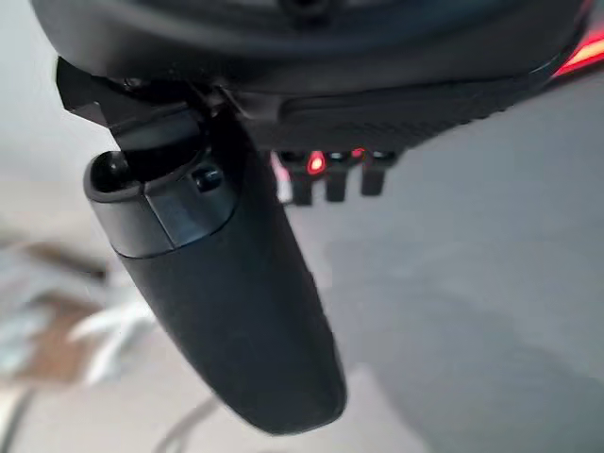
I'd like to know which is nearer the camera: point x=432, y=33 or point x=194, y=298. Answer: Point x=432, y=33
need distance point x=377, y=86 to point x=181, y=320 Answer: Around 6.5 centimeters
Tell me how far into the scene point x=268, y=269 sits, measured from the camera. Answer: Around 6.5 centimeters
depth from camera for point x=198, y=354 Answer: Around 7.4 centimeters
